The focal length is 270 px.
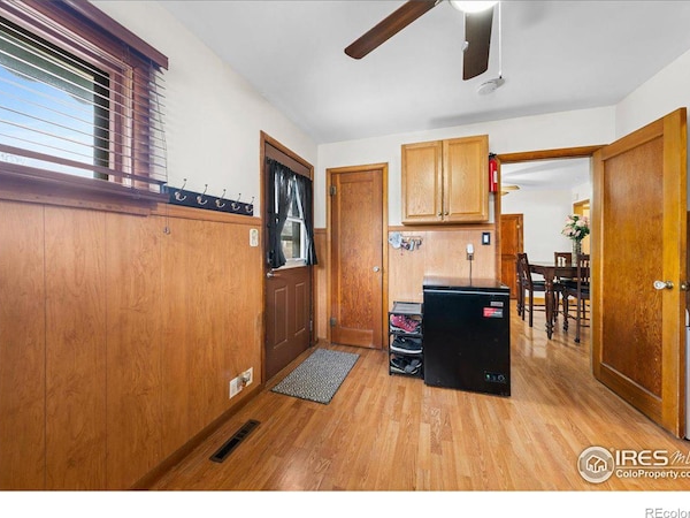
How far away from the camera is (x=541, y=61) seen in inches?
71.2

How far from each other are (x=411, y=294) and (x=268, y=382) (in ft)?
5.59

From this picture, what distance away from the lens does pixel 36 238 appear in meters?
0.98

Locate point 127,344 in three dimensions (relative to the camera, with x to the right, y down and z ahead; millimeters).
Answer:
(-1027, 404, 1278)

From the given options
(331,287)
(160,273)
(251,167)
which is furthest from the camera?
(331,287)

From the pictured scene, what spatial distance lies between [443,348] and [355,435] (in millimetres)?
999

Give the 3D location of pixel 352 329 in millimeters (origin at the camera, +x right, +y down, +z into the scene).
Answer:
(94, 852, 3200)

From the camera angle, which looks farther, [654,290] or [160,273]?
[654,290]

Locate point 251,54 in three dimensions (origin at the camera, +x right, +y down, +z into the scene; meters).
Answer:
(-0.62, -1.36, 1.79)

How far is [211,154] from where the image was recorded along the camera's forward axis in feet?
5.78

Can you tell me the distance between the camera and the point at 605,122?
7.86 ft

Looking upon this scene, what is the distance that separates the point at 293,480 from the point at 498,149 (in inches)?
126

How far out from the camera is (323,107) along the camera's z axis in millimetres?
2456

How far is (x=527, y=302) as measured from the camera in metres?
5.45

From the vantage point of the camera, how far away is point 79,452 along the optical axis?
1.11 metres

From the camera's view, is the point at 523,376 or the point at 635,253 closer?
the point at 635,253

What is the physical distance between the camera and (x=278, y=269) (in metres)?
2.55

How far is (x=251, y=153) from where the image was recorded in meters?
2.13

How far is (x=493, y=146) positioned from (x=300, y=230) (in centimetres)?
223

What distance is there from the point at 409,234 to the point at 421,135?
3.60ft

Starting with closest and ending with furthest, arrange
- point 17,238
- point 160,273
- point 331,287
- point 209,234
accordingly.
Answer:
point 17,238
point 160,273
point 209,234
point 331,287

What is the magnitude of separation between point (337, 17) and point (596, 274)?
281 centimetres

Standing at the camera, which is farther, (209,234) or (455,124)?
(455,124)
